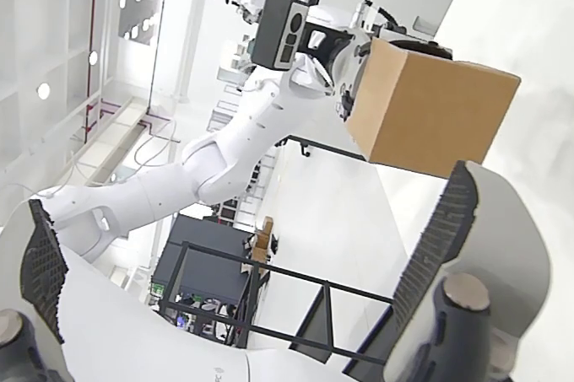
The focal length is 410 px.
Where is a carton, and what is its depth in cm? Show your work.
Position in the image: (433, 115)
Opposite edges: (415, 172), (443, 60)
Size in the image = sqrt((443 - 415)**2 + (172 - 60)**2) = 115 px
True size ~ 7.9 cm
Distance from the camera = focal length * true size / size in the image = 410 * 7.9 / 115 = 28.2 cm
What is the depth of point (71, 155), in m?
6.286
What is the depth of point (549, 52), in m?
0.420
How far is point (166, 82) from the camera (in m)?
6.300
